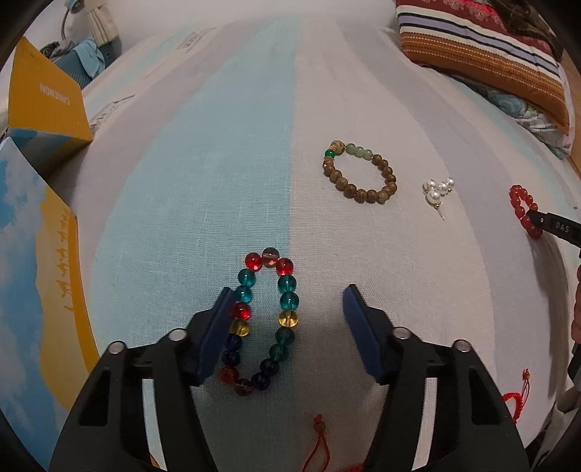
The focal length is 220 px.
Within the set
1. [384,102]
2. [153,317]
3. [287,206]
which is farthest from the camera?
[384,102]

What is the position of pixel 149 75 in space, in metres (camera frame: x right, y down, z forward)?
(-0.360, -0.422, 0.376)

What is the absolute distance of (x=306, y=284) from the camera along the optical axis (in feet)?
0.39

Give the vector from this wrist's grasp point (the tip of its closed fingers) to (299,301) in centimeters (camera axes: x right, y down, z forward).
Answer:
(0.6, -0.2, -1.5)

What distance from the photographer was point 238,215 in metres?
0.14

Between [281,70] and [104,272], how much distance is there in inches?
14.81

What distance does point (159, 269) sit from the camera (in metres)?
0.12

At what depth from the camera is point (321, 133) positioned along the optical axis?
186mm

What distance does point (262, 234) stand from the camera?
0.13 m

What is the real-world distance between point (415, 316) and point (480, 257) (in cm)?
8.3

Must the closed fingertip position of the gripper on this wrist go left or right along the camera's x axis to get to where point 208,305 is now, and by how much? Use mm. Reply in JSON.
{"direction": "left", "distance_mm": 44}

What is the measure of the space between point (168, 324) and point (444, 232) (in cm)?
19.4

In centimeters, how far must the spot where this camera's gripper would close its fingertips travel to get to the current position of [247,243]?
4.0

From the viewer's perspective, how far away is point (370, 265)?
4.88 inches

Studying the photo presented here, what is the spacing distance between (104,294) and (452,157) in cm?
34.1

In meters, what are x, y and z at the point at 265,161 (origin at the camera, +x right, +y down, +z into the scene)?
(-0.018, -0.060, 0.166)

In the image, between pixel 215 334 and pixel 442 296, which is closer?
pixel 215 334

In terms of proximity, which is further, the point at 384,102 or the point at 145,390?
the point at 384,102

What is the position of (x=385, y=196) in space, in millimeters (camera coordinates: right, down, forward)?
(67, -29, 143)

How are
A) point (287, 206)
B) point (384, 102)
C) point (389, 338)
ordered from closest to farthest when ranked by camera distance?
point (389, 338) → point (287, 206) → point (384, 102)

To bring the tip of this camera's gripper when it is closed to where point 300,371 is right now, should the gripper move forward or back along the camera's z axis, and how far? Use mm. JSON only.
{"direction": "back", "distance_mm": 32}

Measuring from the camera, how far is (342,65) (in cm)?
33.0

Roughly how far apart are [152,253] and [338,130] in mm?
188

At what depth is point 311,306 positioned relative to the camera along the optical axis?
11.4 cm

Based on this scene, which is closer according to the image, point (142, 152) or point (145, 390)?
point (145, 390)

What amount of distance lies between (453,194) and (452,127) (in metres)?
0.16

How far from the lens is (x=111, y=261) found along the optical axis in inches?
4.89
